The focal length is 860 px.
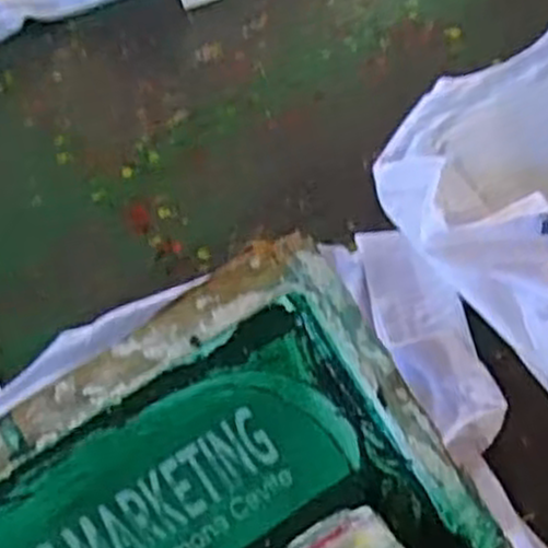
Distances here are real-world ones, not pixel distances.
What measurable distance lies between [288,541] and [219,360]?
0.386 ft

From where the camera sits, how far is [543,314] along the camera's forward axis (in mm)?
625

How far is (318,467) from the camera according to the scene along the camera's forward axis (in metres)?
0.52

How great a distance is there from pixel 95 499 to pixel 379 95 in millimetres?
472

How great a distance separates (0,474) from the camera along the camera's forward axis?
0.45 meters

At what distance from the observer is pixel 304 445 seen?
526 millimetres

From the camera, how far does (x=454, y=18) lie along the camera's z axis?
2.802 feet

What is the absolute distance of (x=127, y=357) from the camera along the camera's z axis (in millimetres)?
474

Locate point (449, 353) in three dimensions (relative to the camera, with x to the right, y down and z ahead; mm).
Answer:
(127, 59, 619)

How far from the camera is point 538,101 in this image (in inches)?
30.02

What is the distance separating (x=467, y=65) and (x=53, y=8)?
40.3 cm

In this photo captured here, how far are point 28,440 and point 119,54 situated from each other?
0.49m

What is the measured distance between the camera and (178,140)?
0.78 meters

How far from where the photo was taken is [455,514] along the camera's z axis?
496mm

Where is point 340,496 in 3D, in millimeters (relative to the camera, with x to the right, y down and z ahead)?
(41, 138, 519)

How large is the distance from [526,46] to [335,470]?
0.47 metres

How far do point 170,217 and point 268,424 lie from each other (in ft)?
0.85

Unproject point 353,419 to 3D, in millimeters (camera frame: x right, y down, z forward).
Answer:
(50, 92, 533)
